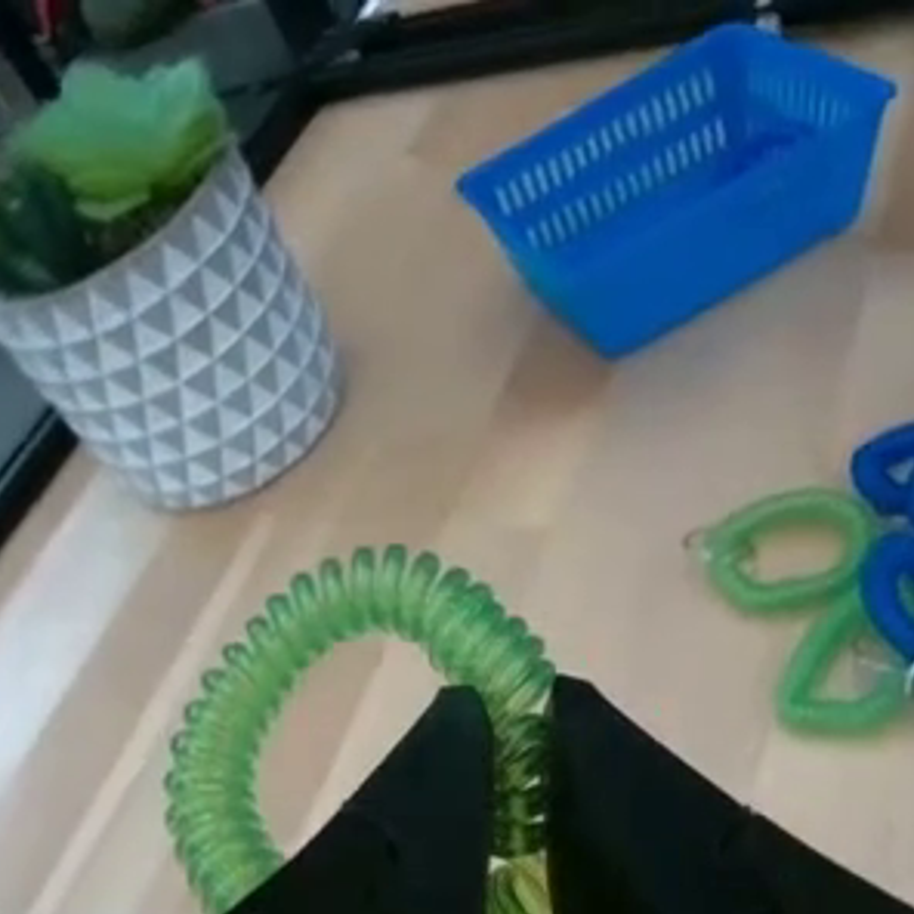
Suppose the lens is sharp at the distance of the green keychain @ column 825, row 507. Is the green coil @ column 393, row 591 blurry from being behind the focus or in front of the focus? in front of the focus
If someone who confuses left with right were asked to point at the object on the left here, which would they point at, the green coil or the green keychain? the green keychain
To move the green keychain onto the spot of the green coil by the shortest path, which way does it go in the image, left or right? left
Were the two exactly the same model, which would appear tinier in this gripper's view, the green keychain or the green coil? the green keychain
